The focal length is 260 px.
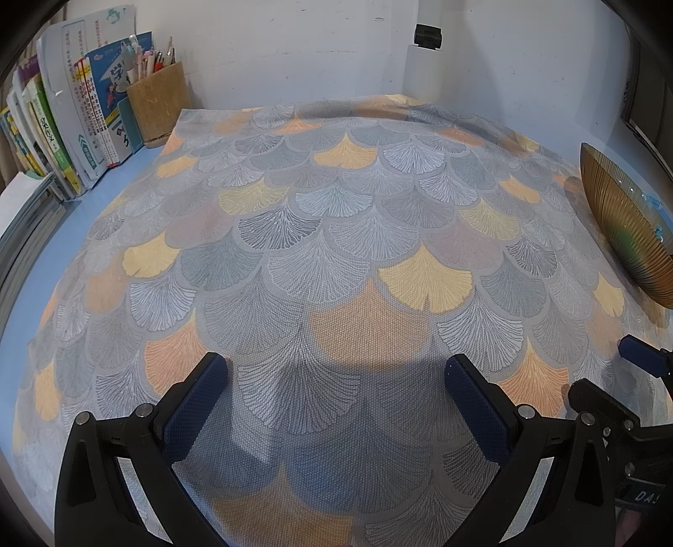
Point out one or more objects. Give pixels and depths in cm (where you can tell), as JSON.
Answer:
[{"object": "brown pen holder", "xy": [160, 105], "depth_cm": 24.5}, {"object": "cloth", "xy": [337, 236], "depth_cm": 16.0}, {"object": "blue desk", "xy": [63, 236]}]

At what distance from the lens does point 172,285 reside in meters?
0.137

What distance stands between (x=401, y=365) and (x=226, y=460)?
0.294 ft

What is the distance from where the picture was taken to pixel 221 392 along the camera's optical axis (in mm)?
99

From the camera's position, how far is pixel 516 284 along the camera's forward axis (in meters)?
0.138

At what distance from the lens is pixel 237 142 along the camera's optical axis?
0.248m

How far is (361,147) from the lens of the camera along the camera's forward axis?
8.60 inches

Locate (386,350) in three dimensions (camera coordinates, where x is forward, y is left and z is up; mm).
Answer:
(116, -25, -32)

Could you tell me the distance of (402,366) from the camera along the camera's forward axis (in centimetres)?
11.2

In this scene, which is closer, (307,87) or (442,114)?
(442,114)

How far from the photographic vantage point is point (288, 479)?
0.268ft

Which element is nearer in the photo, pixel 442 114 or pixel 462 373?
pixel 462 373

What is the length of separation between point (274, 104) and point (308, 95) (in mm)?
57

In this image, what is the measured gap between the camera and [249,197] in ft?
0.611

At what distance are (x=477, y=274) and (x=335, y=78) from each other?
13.32 inches

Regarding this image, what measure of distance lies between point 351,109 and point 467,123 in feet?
0.462

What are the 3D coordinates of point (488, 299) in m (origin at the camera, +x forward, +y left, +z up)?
(0.132, -0.091, -0.011)

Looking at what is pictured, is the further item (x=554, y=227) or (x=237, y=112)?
(x=237, y=112)
